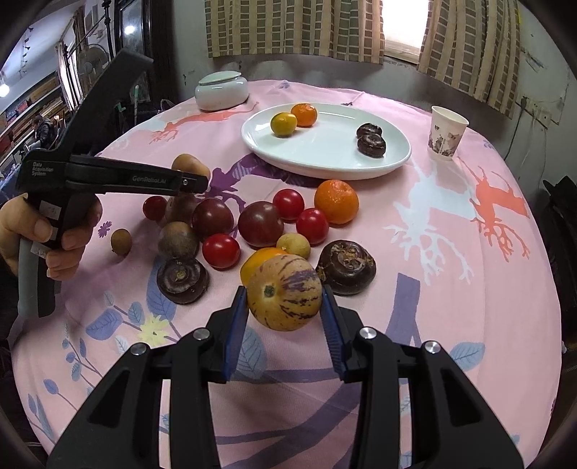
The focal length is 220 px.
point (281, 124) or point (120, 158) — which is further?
point (120, 158)

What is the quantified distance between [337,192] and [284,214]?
0.054 meters

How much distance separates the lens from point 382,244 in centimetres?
19.6

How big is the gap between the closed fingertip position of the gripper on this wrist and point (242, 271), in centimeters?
4.6

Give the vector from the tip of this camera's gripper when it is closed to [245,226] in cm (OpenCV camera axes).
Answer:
(-3.4, -4.4, 5.5)

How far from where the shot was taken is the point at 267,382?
0.126 m

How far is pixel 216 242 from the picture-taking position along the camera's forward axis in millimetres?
176

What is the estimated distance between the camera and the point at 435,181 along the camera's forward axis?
25.8 centimetres

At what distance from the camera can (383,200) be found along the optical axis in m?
0.237

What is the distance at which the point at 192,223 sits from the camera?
197 millimetres

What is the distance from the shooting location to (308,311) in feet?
0.337

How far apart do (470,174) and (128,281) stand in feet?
1.648

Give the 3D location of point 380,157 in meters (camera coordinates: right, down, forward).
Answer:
(0.137, -0.114, 0.287)

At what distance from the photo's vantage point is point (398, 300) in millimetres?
159

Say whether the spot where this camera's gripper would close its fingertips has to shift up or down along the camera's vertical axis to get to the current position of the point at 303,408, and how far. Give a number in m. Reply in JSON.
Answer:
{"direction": "down", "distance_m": 0.077}

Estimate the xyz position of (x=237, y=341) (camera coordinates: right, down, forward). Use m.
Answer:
(-0.021, 0.045, 0.085)

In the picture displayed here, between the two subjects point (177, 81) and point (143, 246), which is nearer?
point (143, 246)

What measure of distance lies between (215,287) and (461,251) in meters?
0.246

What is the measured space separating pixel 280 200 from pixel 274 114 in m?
0.237

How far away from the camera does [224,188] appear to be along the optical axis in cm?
25.7

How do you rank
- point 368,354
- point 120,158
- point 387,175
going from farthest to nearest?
point 120,158 > point 387,175 > point 368,354

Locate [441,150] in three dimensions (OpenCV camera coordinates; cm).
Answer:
(26.8, -14.6, 29.1)

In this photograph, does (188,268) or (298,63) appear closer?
(188,268)

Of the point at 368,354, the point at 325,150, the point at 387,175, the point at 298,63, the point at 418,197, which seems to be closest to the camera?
the point at 368,354

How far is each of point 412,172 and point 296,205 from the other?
0.639ft

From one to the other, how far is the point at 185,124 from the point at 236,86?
15.0cm

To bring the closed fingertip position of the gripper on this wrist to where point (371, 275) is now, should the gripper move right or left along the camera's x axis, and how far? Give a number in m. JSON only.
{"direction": "right", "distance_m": 0.065}
